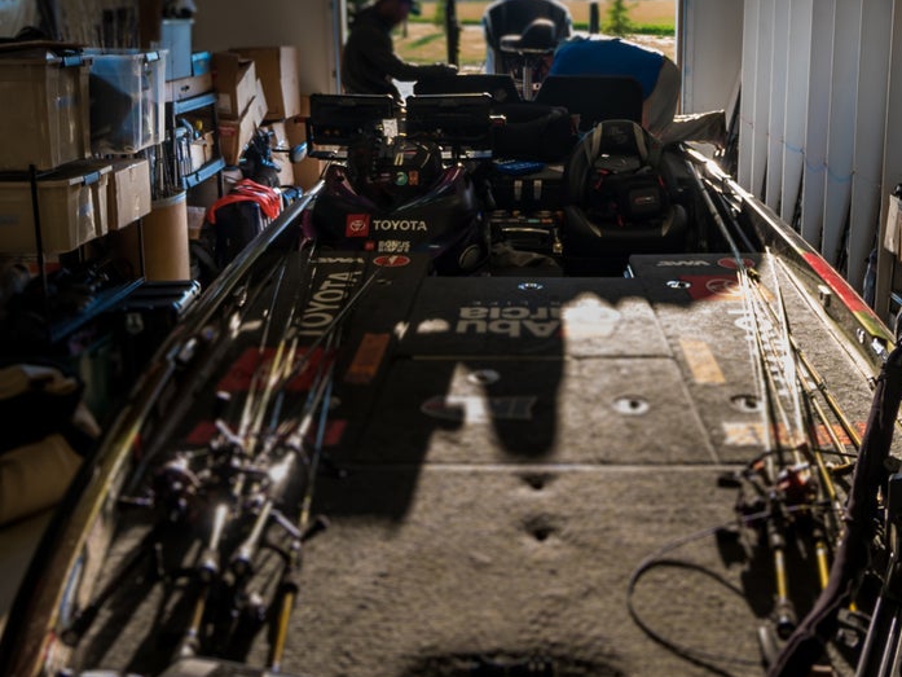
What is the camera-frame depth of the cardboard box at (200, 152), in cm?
662.5
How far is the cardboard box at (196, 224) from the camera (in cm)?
526.0
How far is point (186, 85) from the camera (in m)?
6.672
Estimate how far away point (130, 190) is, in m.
4.293
